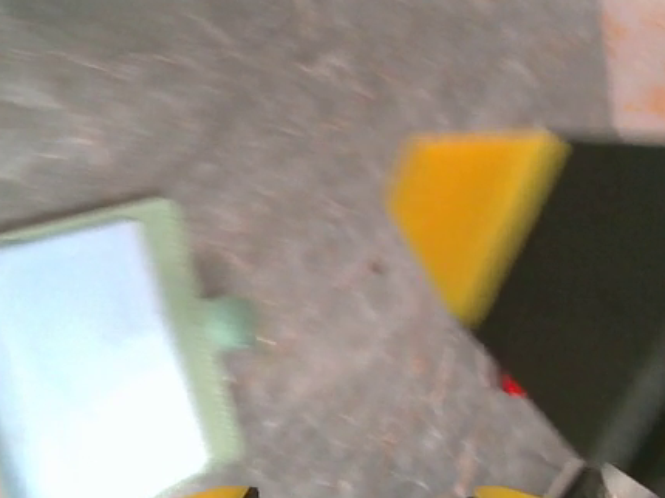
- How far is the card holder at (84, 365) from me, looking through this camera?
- 7.8 inches
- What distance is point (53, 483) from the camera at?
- 7.6 inches
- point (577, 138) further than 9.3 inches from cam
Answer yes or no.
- no
